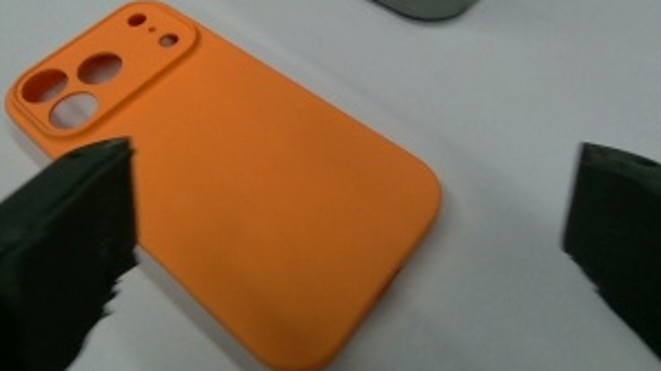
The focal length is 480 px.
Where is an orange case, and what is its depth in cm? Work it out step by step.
Pixel: (287, 203)
Edges: (146, 249), (300, 87)
Apparent size = √((300 - 146)² + (249 - 87)²) = 224 px
True size ≈ 7.2 cm
Depth = focal length × true size / apparent size = 480 × 7.2 / 224 = 15.4 cm
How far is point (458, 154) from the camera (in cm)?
16.3
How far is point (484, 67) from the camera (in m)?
0.186
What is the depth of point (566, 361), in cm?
12.3
